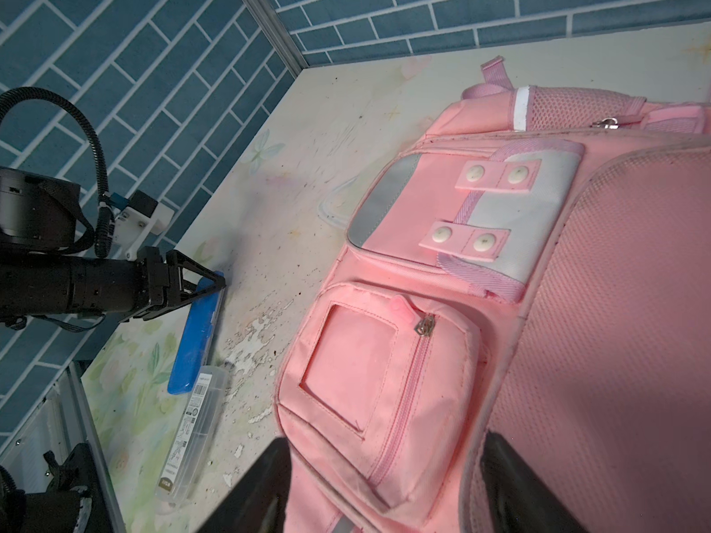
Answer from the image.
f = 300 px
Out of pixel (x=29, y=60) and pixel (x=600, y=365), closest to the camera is pixel (x=600, y=365).
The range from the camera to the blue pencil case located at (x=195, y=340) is 0.409 m.
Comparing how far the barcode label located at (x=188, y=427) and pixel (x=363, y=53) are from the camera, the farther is pixel (x=363, y=53).
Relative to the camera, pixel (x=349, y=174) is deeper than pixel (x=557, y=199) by 0.254 m.
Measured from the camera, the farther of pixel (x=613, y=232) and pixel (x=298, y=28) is pixel (x=298, y=28).
